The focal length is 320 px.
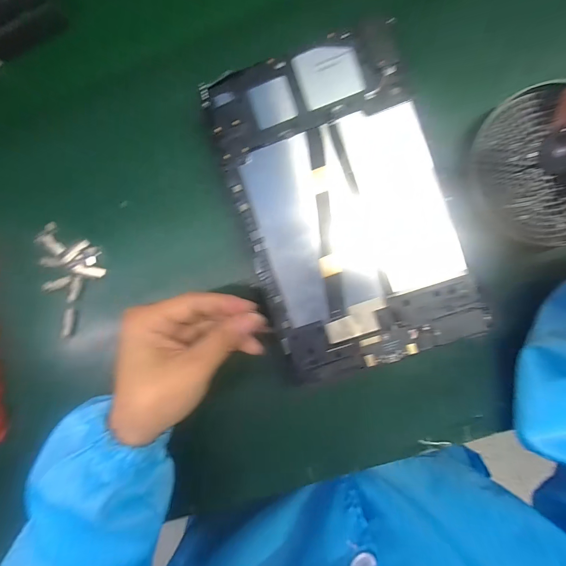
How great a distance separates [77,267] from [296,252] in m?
0.20

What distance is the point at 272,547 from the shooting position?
9.74 inches

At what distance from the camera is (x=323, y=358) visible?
245 mm

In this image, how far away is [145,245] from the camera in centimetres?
28.2

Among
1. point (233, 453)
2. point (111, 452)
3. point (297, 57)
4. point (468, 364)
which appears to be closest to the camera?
point (111, 452)

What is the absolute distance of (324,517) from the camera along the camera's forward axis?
254 millimetres

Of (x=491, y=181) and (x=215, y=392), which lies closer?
(x=491, y=181)

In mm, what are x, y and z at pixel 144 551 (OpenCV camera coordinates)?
(-89, 172, 206)

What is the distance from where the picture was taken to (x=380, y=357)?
0.782 ft

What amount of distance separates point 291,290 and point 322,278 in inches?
0.99

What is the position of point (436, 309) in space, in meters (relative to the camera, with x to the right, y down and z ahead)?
(0.112, 0.019, 0.234)

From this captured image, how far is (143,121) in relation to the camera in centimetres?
28.0

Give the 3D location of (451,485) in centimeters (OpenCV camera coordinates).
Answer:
(14.0, 16.9, 26.8)

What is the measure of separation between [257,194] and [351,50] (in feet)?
0.40

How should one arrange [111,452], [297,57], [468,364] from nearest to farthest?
[111,452] → [297,57] → [468,364]

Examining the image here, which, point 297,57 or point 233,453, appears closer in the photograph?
point 297,57

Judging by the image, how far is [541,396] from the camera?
22.6 centimetres

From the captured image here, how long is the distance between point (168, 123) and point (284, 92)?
0.10 meters

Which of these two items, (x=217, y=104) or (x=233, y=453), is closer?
(x=217, y=104)

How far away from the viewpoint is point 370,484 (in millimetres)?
272

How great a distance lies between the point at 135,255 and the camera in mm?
284

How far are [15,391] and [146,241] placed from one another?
0.644 ft

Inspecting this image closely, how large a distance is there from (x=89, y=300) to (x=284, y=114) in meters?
0.23
